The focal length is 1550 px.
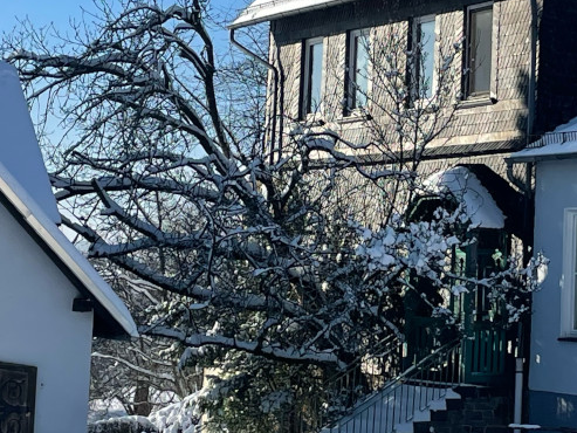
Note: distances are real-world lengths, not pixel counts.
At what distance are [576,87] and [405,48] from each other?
3.60 m

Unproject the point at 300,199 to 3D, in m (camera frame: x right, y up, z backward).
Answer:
(0.16, 0.23, -21.22)

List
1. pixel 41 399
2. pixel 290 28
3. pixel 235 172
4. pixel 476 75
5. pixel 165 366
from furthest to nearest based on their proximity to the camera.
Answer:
pixel 165 366 > pixel 290 28 > pixel 476 75 > pixel 235 172 > pixel 41 399

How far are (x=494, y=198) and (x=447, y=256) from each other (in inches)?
71.0

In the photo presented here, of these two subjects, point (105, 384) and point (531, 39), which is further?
point (105, 384)

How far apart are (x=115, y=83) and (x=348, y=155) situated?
427 centimetres

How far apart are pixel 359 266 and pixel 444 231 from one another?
1.77 meters

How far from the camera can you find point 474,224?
21505mm

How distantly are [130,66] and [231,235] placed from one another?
10.8 feet

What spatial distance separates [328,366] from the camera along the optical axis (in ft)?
72.0

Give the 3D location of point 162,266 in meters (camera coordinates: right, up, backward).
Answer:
(-1.66, -0.65, -20.47)

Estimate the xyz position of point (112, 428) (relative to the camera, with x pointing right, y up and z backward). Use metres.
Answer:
(-3.61, -4.37, -32.35)

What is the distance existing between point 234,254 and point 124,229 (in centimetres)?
146

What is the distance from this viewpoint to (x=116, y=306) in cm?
1579

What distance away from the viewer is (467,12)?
77.8 feet

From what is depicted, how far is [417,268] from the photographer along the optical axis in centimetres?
1984

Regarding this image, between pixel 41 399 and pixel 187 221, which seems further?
pixel 187 221

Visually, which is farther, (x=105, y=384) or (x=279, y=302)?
(x=105, y=384)

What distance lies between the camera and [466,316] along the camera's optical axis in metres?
21.8

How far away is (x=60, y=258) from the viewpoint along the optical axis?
15511 millimetres

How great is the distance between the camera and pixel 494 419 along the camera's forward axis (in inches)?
847

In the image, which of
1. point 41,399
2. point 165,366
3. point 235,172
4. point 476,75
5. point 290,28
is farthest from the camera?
point 165,366

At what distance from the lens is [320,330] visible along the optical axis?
2127 centimetres
